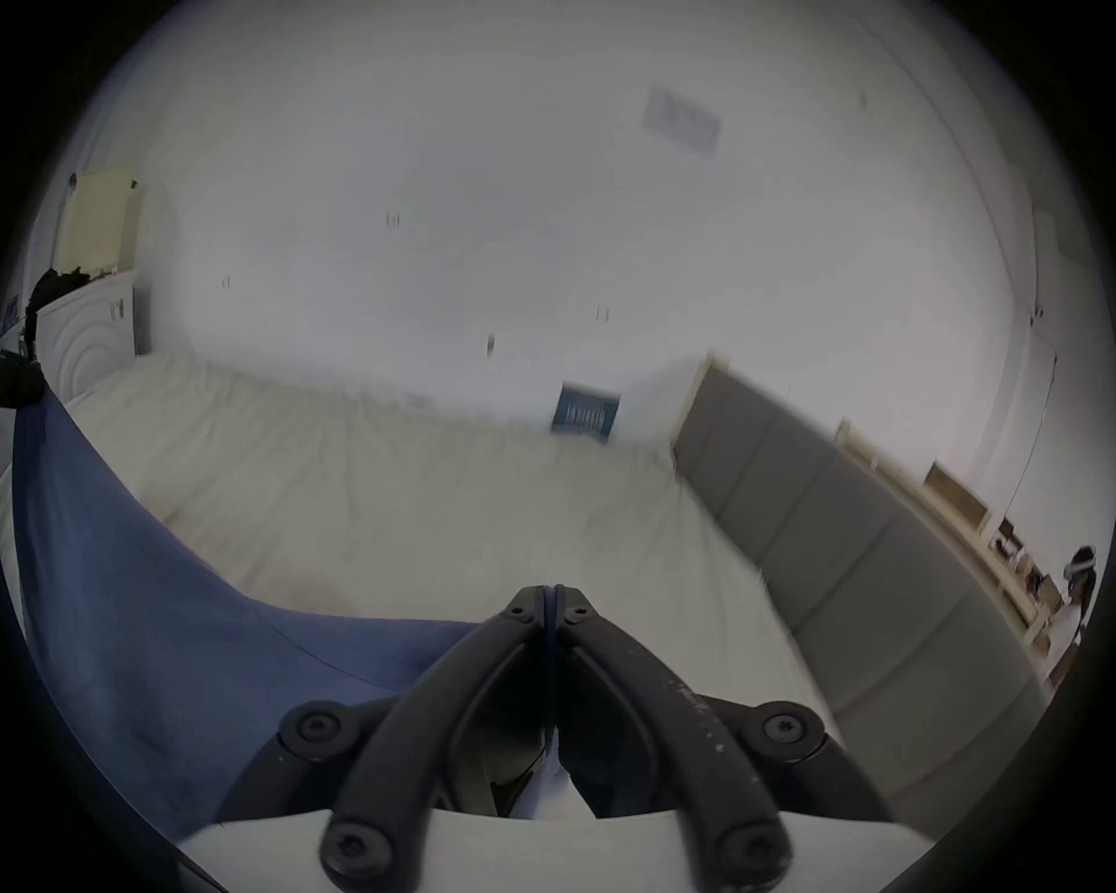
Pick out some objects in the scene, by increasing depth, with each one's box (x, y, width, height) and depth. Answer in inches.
1. white bed sheet: [69, 353, 767, 379], 16.1 in
2. blue box: [551, 383, 69, 59], 38.0 in

